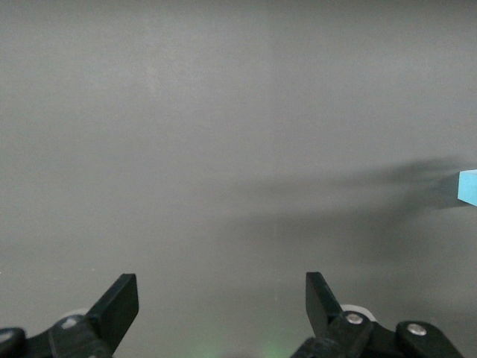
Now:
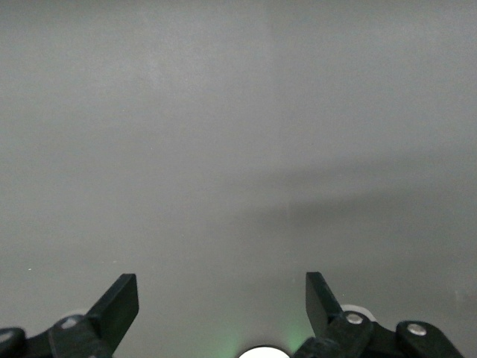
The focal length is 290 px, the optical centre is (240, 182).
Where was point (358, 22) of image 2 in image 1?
[357, 51]
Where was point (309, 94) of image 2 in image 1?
[305, 115]
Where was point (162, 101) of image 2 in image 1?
[157, 110]
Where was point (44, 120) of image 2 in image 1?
[32, 118]
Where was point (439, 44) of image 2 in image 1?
[430, 79]
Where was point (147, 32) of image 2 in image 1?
[149, 40]
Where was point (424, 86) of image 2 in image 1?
[414, 117]
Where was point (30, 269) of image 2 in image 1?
[0, 273]
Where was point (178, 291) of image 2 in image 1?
[158, 304]
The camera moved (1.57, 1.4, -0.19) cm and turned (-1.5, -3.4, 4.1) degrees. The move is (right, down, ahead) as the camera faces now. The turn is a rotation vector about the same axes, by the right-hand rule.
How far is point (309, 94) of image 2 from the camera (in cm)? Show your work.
In image 1: (305, 115)
Lens distortion: small
Corrected for the turn = (305, 115) rotated by (1.5, 3.4, -4.1) degrees = (318, 101)
Parallax in x = 318 − 309 = 9 px, too small to triangulate
Estimated depth ≈ 52.7 cm
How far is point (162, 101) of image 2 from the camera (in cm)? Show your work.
In image 1: (157, 110)
Lens distortion: small
Corrected for the turn = (157, 110) rotated by (1.5, 3.4, -4.1) degrees = (170, 109)
Parallax in x = 170 − 162 = 8 px, too small to triangulate
Estimated depth ≈ 53.2 cm
